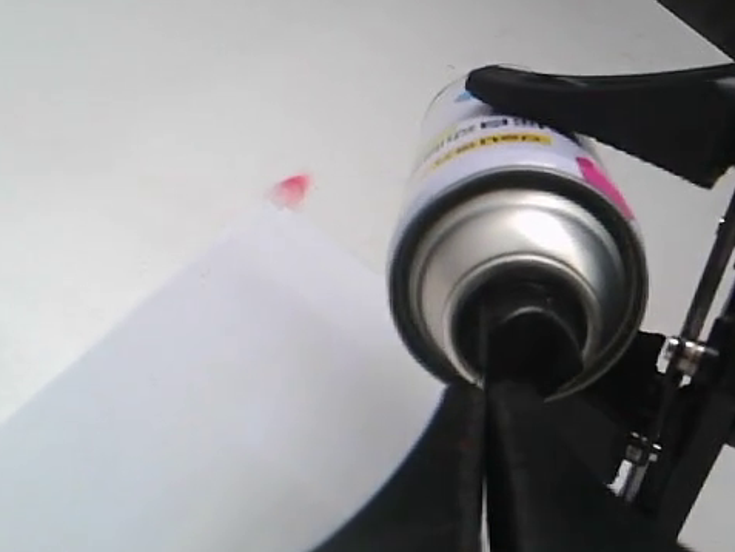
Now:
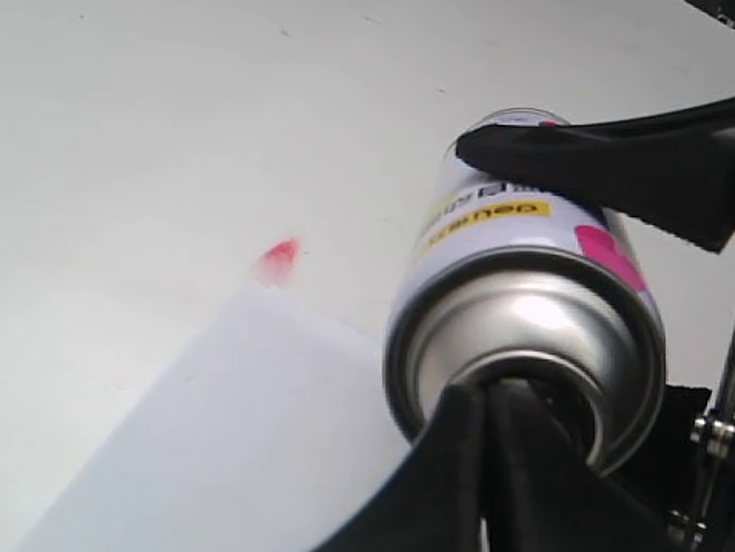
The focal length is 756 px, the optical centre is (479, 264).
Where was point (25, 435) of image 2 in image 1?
[55, 303]
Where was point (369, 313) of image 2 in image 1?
[369, 248]
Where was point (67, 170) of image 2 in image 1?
[107, 82]
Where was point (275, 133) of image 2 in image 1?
[297, 79]
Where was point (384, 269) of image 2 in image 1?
[386, 212]
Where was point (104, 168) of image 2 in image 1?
[140, 85]
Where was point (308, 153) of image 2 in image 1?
[327, 101]
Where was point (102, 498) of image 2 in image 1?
[120, 366]
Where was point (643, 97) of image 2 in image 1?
hidden
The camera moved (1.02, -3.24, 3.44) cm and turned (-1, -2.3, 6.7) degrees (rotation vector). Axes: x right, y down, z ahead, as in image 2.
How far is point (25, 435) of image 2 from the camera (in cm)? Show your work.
Match in image 1: (55, 303)
Lens distortion: small
Without the rotation = (55, 303) rotated by (1, 2.3, -6.7) degrees = (101, 335)
Disparity in y = 335 - 435 = -100 px
Pixels from centre = 335 - 264 = 71 px
Depth = (focal length * move down - pixels from centre * move ahead) / disparity = (756 * (-3.24) - 71 * 3.44) / (-100) = (-2449.44 - 244.24) / (-100) = -2693.68 / (-100) = 26.9 cm
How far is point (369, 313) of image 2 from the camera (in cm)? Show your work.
Match in image 1: (369, 248)
Lens distortion: small
Without the rotation = (369, 248) rotated by (1, 2.3, -6.7) degrees = (398, 246)
Disparity in y = 246 - 313 = -67 px
Pixels from centre = 246 - 264 = -18 px
Depth = (focal length * move down - pixels from centre * move ahead) / disparity = (756 * (-3.24) - (-18) * 3.44) / (-67) = (-2449.44 - (-61.92)) / (-67) = -2387.52 / (-67) = 35.6 cm
